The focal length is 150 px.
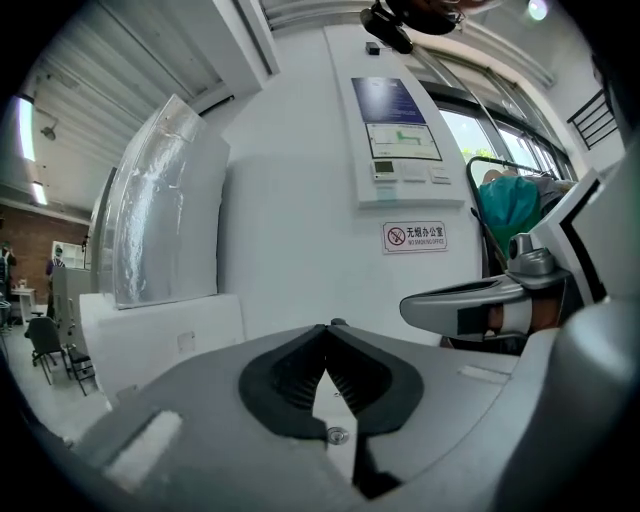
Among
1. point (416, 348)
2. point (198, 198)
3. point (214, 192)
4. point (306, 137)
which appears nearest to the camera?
point (416, 348)

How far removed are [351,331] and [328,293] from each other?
1.364 ft

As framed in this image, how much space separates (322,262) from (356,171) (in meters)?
0.35

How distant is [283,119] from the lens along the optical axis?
62.2 cm

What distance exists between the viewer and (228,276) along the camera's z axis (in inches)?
22.13

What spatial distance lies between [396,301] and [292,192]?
0.55 meters

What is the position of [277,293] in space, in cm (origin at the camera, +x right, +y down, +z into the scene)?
(-16.3, 14.5, 52.8)

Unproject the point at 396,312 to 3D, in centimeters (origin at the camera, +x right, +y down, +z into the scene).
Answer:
(25.3, 20.0, 46.6)

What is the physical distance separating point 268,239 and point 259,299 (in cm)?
23.1

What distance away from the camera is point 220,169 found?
1.668ft

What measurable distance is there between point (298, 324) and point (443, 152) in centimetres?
88.6

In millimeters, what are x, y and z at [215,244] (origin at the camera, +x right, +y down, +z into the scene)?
(-399, -35, 496)

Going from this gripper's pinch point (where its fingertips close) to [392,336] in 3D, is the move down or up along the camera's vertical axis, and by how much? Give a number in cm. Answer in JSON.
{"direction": "down", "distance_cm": 23.3}

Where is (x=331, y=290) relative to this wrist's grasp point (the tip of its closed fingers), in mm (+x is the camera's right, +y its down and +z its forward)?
(24, 72, 395)

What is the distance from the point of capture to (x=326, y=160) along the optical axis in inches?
21.96

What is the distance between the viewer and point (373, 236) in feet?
1.66

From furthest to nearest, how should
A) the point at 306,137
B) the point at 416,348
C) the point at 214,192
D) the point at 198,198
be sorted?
the point at 306,137, the point at 214,192, the point at 198,198, the point at 416,348

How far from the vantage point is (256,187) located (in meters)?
0.59

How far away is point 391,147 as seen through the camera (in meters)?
0.48

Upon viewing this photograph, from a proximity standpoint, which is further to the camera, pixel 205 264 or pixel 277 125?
pixel 277 125

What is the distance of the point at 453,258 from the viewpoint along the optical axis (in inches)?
17.71

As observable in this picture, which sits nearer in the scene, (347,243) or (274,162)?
(347,243)

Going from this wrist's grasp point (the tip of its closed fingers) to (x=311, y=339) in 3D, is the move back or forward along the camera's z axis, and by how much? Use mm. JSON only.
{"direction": "back", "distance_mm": 22}

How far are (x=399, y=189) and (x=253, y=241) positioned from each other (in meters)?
0.57

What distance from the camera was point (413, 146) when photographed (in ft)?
1.54

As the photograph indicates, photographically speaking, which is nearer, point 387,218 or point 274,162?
point 387,218

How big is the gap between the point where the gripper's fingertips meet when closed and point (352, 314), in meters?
0.42
